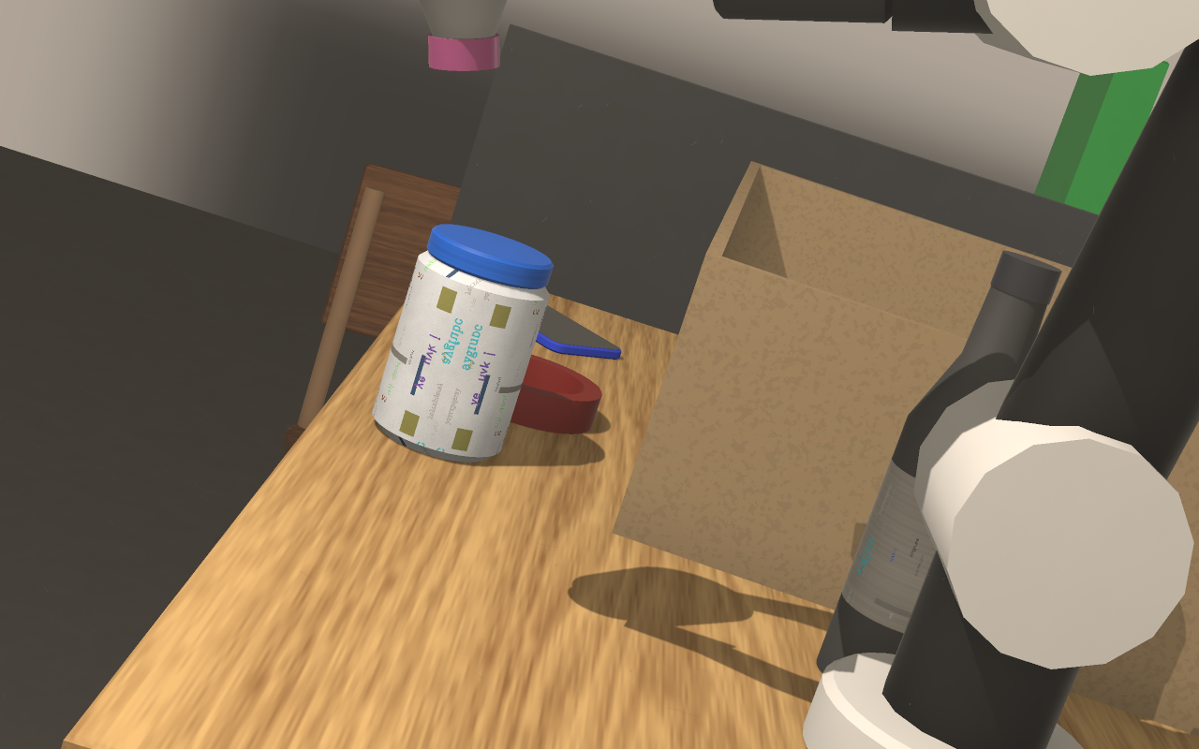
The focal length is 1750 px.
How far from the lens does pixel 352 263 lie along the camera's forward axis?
96.10 inches

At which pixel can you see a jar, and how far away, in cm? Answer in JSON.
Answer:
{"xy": [463, 344], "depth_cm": 100.9}

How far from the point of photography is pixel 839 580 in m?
0.989

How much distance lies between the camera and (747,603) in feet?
3.144

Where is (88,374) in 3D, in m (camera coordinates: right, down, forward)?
(-1.129, -0.001, 3.868)

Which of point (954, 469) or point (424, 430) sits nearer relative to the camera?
point (954, 469)

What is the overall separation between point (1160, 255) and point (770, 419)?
12.06 inches

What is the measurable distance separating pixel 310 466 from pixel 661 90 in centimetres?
83.4

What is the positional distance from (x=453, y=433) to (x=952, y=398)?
0.309m

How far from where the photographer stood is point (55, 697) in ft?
8.187

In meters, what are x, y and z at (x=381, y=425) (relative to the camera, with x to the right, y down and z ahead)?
(-0.129, 0.030, 1.037)

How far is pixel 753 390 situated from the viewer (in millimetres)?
973

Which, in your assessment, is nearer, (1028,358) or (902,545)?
(1028,358)

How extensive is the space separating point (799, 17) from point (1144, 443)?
226 millimetres

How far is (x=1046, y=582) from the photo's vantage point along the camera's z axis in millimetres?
721

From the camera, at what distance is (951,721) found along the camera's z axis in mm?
758

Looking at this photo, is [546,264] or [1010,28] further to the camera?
[546,264]

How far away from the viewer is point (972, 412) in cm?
78.8
